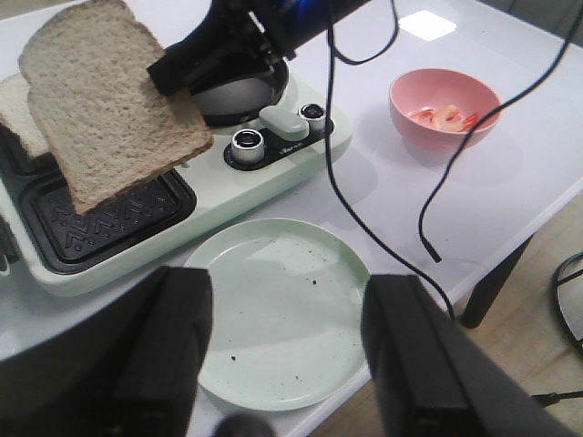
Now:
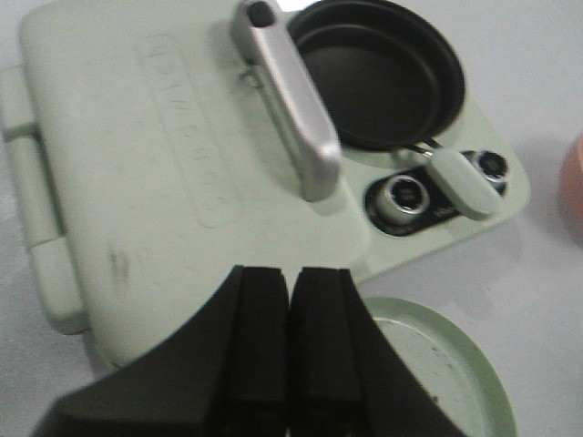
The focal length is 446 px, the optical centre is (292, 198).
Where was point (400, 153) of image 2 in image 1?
[249, 123]
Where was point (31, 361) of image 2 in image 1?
out of view
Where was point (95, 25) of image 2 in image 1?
[4, 87]
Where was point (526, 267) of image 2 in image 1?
[382, 186]
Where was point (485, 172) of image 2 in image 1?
[308, 117]
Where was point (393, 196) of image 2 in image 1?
[236, 142]
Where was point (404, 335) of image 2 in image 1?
[284, 247]
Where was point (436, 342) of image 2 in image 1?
[311, 246]
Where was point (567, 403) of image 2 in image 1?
[429, 266]
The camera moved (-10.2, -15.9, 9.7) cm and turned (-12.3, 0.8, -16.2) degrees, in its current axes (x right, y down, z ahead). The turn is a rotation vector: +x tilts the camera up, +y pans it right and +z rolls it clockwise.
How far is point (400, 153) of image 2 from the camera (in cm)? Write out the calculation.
Match in image 1: (249, 123)
Lens distortion: small
Corrected for the turn = (249, 123) rotated by (12.3, -0.8, 16.2) degrees = (278, 10)
Disparity in y = 10 − 153 = -143 px
Pixels from centre = 10 − 198 = -188 px
Depth = (focal length × move down − pixels from centre × move ahead) ÷ disparity = (446 × (-15.9) − (-188) × 9.7) ÷ (-143) = (-7091.4 − (-1823.6)) ÷ (-143) = -5267.8 ÷ (-143) = 36.8 cm
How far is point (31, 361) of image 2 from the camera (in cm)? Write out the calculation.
Match in image 1: out of view, so can't triangulate
Depth by eye ≈ 29.6 cm
